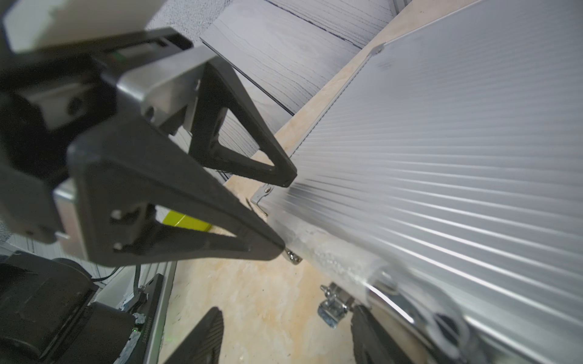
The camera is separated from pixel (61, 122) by 6 cm.
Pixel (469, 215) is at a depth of 7 cm.
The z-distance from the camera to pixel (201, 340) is 7 cm.
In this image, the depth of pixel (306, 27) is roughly 46 cm.
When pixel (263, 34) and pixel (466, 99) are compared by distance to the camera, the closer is pixel (466, 99).
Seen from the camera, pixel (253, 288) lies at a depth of 19 cm.
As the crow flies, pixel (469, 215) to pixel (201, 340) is 10 cm.
